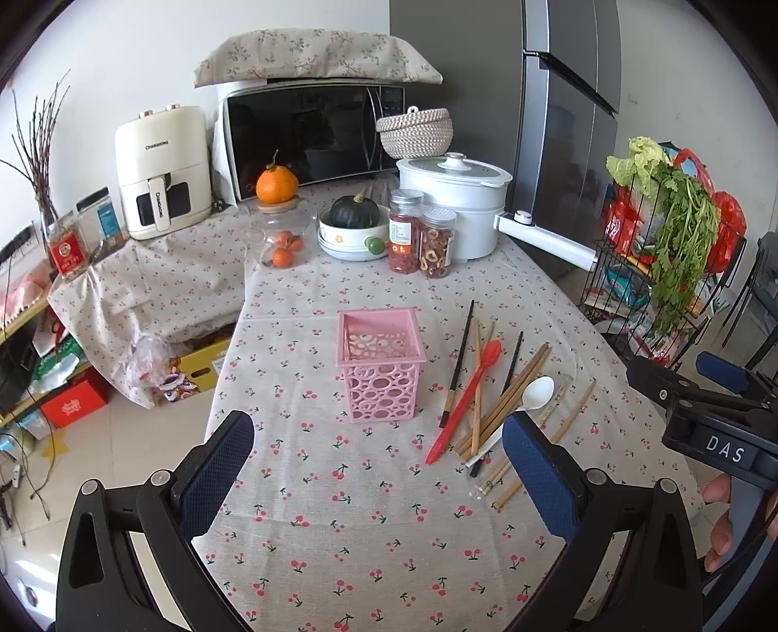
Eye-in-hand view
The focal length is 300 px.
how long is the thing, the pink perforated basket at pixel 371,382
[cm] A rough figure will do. 12cm
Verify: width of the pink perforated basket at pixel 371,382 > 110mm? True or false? False
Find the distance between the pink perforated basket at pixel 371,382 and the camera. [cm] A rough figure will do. 27cm
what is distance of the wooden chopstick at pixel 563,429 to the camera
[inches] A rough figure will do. 12in
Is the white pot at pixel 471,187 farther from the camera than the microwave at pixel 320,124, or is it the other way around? The microwave
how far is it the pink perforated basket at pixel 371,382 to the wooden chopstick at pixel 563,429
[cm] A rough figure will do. 24cm
